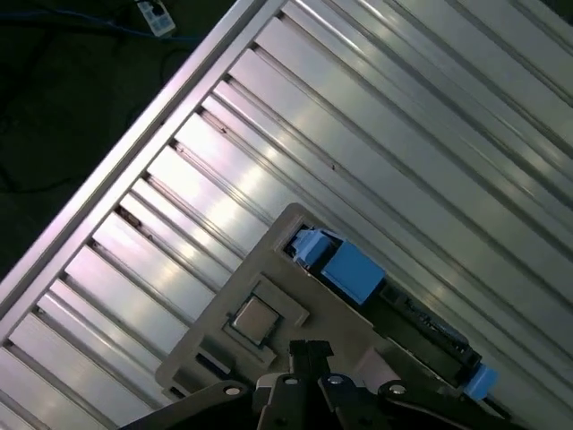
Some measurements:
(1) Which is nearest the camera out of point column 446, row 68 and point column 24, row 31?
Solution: point column 446, row 68
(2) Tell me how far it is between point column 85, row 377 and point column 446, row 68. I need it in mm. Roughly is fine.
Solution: 449
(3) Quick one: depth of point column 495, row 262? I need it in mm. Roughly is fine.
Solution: 338
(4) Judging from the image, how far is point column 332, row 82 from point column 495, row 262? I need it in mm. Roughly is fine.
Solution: 233
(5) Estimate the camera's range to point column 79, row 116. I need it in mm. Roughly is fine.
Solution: 1134
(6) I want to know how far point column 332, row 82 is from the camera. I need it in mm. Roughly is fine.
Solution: 337
